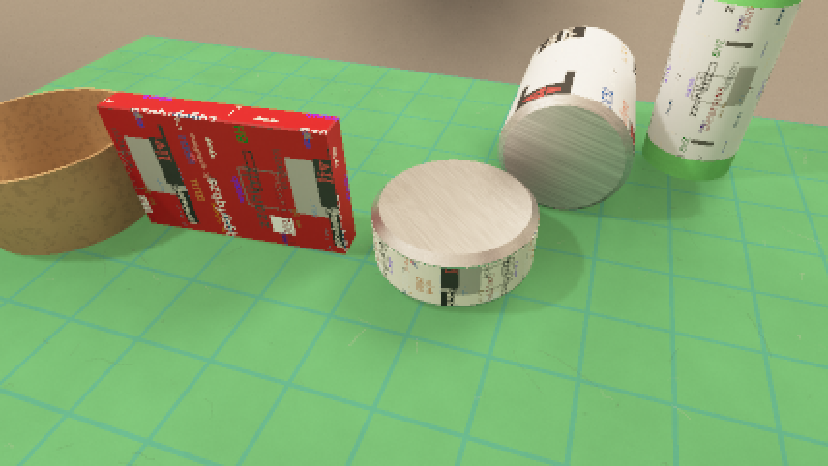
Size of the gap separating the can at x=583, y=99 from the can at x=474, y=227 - 10 mm
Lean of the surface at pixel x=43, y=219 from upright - 5°
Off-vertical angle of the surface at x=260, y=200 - 0°
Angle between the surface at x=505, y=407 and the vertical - 90°
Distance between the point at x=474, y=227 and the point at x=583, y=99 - 88 mm
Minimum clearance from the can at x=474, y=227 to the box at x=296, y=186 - 14 mm
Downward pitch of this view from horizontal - 41°
